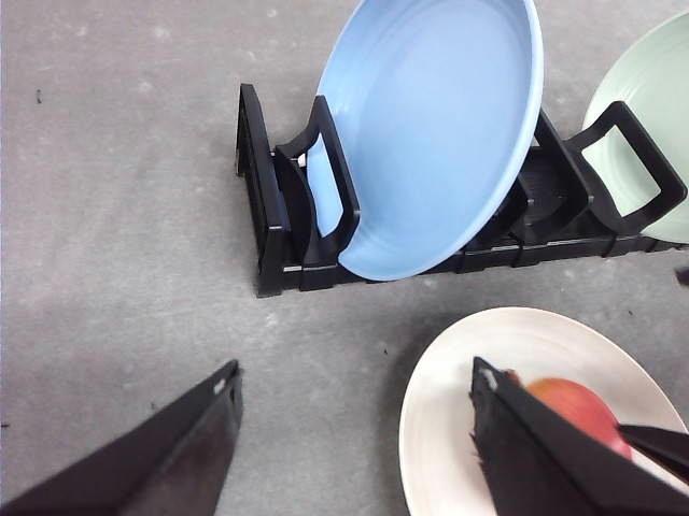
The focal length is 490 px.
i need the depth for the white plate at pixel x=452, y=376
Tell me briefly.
Maybe 32.5 cm.
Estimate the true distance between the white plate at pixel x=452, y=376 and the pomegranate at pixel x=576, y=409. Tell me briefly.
Roughly 7.6 cm in a straight line.
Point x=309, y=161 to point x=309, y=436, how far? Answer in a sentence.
It comes to 20.0 cm.
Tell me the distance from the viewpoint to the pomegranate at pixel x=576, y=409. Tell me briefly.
28.6 cm or so.
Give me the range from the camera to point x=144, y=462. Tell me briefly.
Close to 8.0 cm.
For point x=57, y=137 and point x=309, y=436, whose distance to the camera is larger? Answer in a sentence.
Point x=57, y=137 lies farther out.
